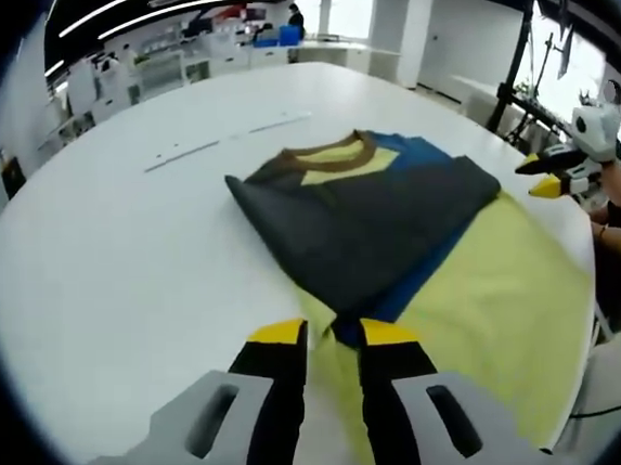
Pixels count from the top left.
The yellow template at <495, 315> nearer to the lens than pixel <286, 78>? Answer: yep
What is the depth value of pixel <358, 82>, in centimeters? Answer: 57.6 cm
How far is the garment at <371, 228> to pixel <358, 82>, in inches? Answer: 23.2 in
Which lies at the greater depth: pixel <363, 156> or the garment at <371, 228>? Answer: pixel <363, 156>
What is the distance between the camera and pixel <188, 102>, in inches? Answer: 18.5 in
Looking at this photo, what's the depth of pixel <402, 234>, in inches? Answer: 7.6 in
